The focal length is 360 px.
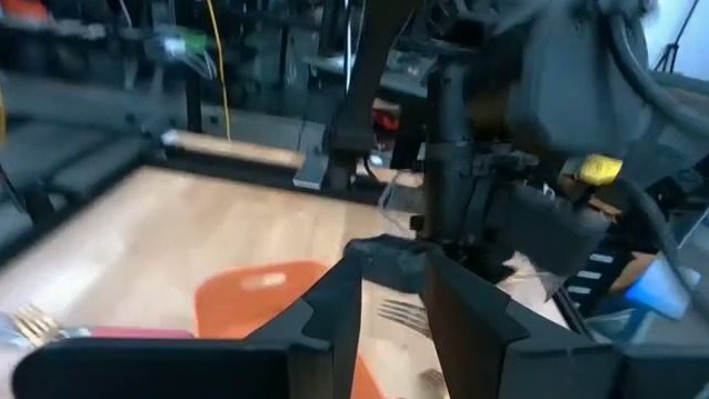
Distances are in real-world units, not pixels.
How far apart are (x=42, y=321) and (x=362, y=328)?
1.095ft

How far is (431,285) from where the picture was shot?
0.095 metres

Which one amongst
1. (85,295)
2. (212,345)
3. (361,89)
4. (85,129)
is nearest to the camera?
(212,345)

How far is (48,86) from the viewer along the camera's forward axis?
326.6 cm

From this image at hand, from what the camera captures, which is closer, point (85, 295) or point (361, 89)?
point (85, 295)

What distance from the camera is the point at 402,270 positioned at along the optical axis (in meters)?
0.193

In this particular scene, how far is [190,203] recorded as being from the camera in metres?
0.596

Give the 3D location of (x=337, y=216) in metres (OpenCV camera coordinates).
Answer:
(-0.030, 0.030, 0.643)

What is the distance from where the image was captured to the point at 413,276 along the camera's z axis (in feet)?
0.627

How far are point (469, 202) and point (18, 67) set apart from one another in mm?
4272

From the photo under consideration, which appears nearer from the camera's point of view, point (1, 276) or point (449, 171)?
point (449, 171)

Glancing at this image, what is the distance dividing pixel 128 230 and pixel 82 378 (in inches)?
22.11

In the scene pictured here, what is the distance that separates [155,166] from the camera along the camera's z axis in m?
0.679

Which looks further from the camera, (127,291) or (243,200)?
(243,200)

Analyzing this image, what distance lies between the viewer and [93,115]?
116.15 inches

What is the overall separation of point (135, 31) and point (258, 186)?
1.883 m

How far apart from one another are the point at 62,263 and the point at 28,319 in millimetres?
93

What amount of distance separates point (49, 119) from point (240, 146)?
2942 mm

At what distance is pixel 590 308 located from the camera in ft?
2.581

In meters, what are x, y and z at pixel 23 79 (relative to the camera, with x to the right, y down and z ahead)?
(-2.977, -1.080, 3.251)

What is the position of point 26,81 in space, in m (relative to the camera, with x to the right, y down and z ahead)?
(-2.971, -1.065, 3.265)

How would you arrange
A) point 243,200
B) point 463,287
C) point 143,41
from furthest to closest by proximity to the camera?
1. point 143,41
2. point 243,200
3. point 463,287

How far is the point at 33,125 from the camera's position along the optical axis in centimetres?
266.9
